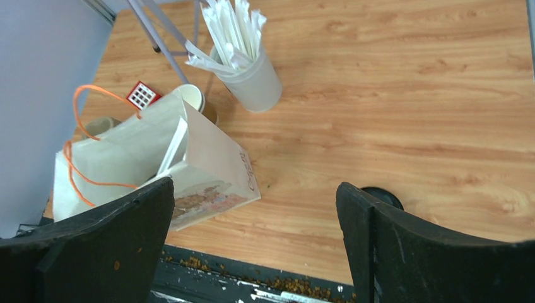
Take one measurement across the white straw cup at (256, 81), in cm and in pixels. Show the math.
True size ≈ 9.7 cm
Opposite edges: (234, 95), (274, 71)
Size in the image = sqrt((274 - 234)^2 + (95 - 71)^2) = 47 px
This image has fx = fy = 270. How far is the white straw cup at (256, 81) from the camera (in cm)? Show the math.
Distance from the camera = focal length * true size / size in the image = 270 * 9.7 / 47 = 55.7 cm
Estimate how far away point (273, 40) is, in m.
0.683
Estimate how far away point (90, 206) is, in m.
0.414
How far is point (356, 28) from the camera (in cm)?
62.0
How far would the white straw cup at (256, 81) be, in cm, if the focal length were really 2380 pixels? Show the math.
Distance from the camera = focal length * true size / size in the image = 2380 * 9.7 / 47 = 491.2 cm
